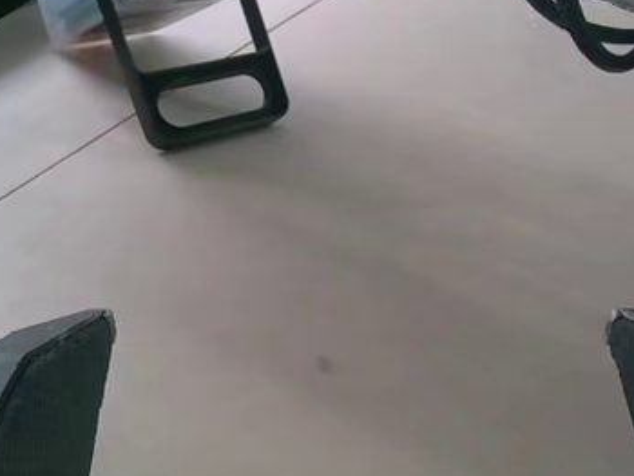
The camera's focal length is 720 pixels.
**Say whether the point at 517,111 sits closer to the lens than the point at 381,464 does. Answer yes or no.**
no

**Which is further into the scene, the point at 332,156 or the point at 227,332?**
The point at 332,156, it's more distant.

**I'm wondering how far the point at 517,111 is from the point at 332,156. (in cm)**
About 12.7 centimetres, straight-line.

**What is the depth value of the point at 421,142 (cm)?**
About 37.4 centimetres.

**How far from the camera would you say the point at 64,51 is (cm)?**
40.9 centimetres.

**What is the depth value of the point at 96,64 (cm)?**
40.2 centimetres or so.

